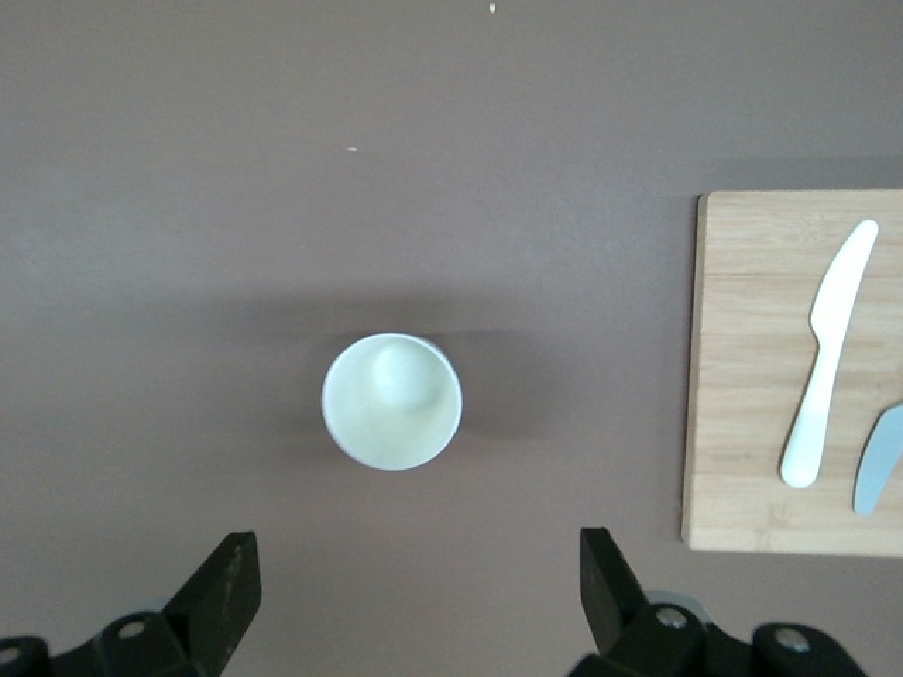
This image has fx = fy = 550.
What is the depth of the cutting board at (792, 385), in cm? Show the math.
True size ≈ 23.5 cm
Edges: (792, 192), (792, 552)
Size in the image = 552 − 192 = 360 px
Distance from the camera = focal length × true size ÷ size in the image = 550 × 23.5 ÷ 360 = 35.9 cm
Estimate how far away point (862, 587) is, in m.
0.375
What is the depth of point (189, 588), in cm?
11.9
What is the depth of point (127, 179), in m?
0.372
